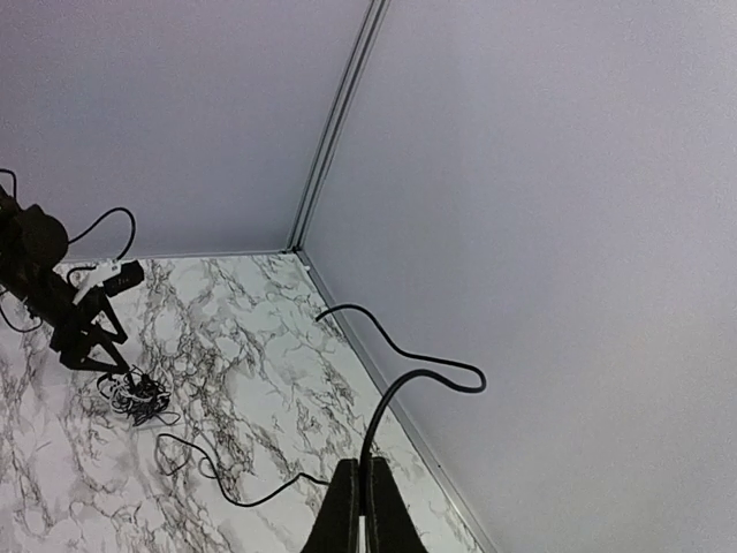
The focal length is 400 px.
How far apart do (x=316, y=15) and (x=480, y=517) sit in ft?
3.200

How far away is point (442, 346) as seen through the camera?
62.8cm

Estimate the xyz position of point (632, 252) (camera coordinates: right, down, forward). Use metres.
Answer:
(0.307, -0.023, 0.374)

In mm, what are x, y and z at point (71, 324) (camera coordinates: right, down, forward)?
(-336, 60, 378)

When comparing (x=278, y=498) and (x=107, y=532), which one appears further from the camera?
(x=278, y=498)

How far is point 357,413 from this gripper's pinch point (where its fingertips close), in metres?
0.606

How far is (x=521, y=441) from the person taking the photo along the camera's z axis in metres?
0.500

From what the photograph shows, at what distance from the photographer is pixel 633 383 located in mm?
371

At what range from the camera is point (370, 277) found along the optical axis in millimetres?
783

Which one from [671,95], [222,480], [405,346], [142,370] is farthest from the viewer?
[405,346]

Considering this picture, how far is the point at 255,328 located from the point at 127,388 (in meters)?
0.276

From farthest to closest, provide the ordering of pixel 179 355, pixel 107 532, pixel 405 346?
1. pixel 405 346
2. pixel 179 355
3. pixel 107 532

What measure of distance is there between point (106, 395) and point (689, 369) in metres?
0.773

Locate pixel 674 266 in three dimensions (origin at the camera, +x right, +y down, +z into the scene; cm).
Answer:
(33.7, -0.7, 33.3)

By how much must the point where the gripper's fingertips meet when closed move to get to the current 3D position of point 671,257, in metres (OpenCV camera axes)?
(0.334, -0.069, 0.241)

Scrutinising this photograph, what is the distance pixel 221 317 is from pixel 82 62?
0.555 meters

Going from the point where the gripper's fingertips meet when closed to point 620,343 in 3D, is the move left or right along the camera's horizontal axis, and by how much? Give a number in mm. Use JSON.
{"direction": "right", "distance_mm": 301}

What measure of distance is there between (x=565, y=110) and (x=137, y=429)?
2.409 ft

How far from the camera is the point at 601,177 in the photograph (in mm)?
400

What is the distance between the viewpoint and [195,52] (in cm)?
62.2

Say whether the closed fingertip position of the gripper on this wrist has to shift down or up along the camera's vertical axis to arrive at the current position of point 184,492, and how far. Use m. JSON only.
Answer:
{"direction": "down", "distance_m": 0.246}

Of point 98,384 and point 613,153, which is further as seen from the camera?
point 98,384

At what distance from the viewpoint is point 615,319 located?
39.3 centimetres

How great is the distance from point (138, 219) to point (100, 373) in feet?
1.248

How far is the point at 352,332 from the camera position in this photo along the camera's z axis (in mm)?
827

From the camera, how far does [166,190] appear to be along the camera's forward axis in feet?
2.545

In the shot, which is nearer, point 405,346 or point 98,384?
point 98,384
